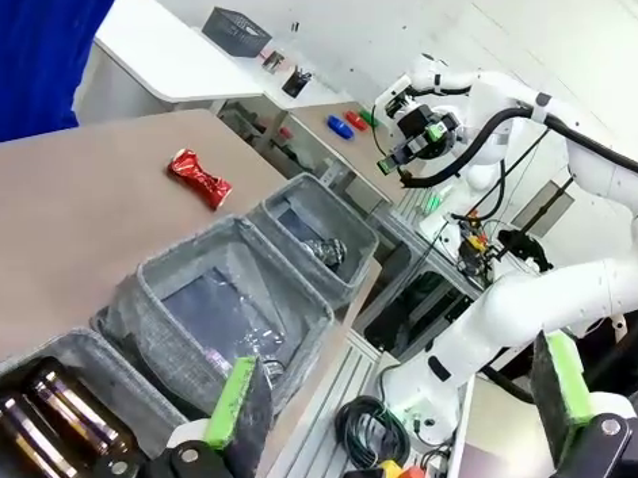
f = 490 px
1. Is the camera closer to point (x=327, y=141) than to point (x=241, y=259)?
no
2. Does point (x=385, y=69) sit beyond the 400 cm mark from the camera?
no
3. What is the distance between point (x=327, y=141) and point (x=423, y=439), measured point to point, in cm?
149.3 cm
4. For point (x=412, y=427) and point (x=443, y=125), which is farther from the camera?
point (x=412, y=427)
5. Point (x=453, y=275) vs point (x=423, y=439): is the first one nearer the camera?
no
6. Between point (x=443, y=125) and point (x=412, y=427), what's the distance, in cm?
60.7 cm
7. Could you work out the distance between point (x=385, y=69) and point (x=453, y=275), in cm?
153.9 cm
